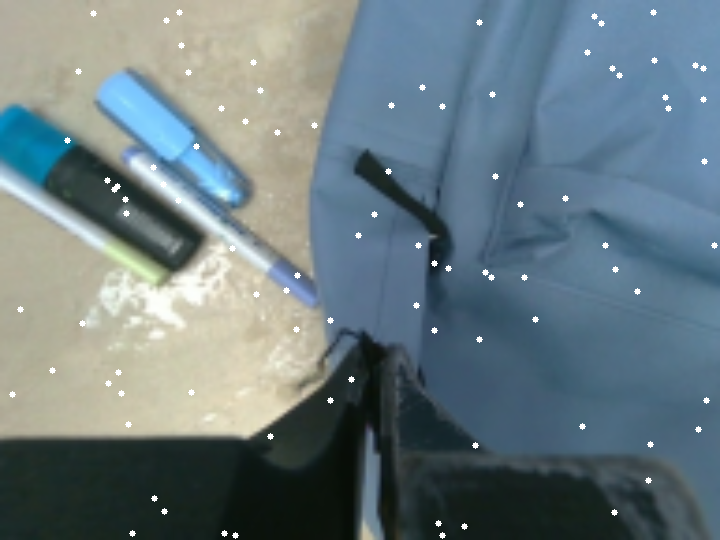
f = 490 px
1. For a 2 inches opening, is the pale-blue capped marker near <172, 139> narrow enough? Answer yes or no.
yes
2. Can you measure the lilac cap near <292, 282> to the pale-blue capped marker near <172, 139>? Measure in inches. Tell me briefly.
Straight line: 3.6 inches.
